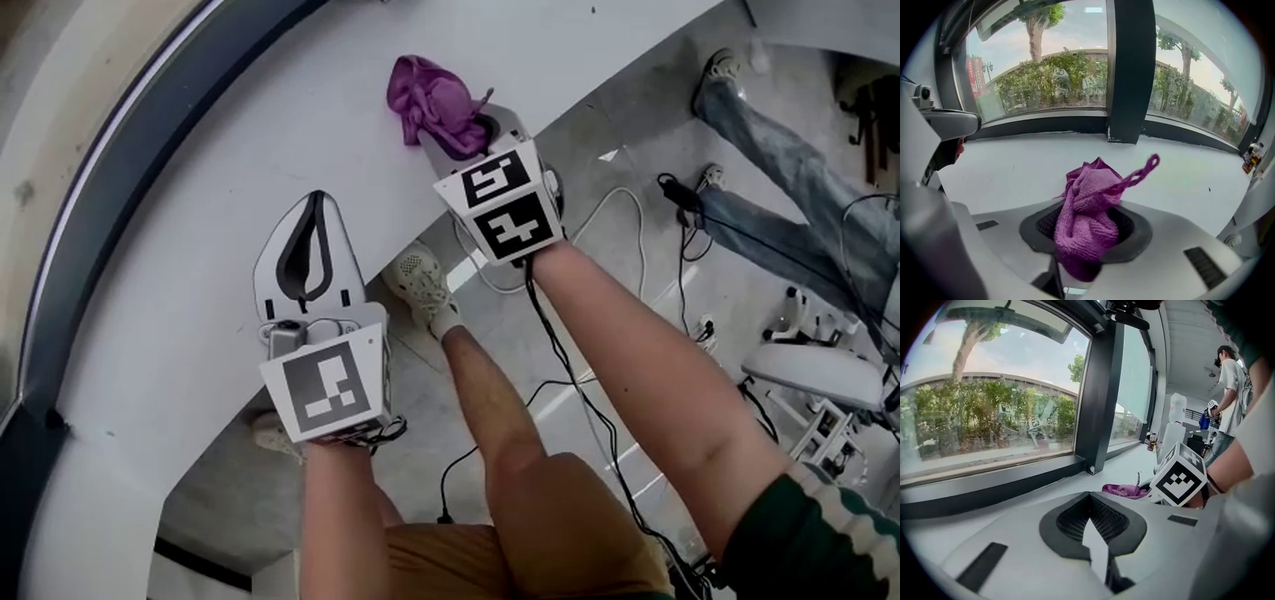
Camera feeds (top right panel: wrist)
Depth comparison of pixel 1115,100 and pixel 1039,196: the farther is pixel 1115,100.
Of pixel 1145,159 and pixel 1025,212, the one sitting further away is pixel 1145,159.
In camera coordinates, pixel 1111,152 has a depth of eight inches.
In camera coordinates, pixel 1033,186 has a depth of five inches.
Along the camera's viewing axis, pixel 1153,206 is four inches out.
distance from pixel 1153,206 to pixel 1145,159 is roughly four inches
